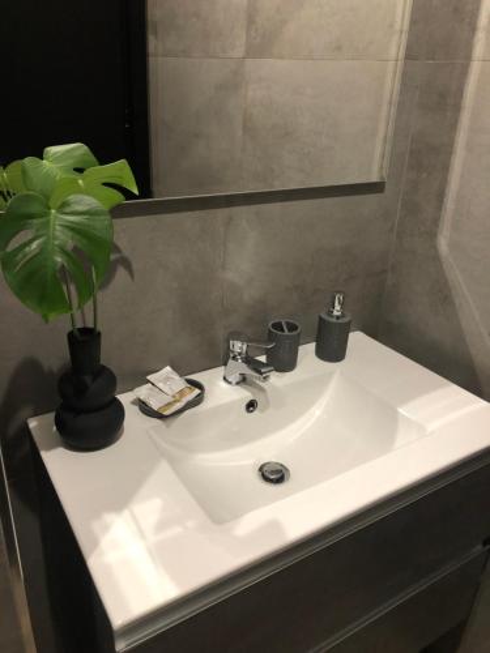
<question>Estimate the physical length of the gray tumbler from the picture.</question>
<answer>0.11 m</answer>
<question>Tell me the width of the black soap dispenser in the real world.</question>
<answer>0.07 m</answer>
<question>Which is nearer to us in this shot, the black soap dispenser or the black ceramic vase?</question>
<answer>the black ceramic vase</answer>
